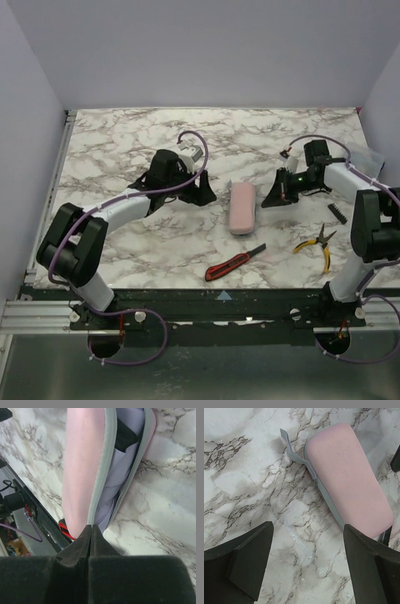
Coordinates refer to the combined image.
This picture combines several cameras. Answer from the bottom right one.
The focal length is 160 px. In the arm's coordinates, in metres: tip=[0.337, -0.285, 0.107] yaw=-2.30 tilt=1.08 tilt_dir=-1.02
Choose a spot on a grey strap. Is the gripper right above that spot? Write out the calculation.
Grey strap: pixel (290, 446)
Going straight down, the gripper lands at: (280, 528)
Offset right in the image ≈ 0.007 m
Offset up in the image ≈ 0.119 m
Image right, in the arm's axes = (cos(yaw), sin(yaw)) = (cos(-2.30), sin(-2.30)) = (-0.666, -0.746)
Image up, in the arm's axes = (-sin(yaw), cos(yaw)) = (0.746, -0.666)
Move = offset right × image right + offset up × image up = 0.007 × (-0.666, -0.746) + 0.119 × (0.746, -0.666) = (0.084, -0.084) m
New position = tip + move = (0.337, -0.285) + (0.084, -0.084) = (0.421, -0.369) m
Length of the move = √(0.084² + (-0.084)²) = 0.119 m
Lined up (within 0.02 m)? 0.119 ≥ 0.02, so no
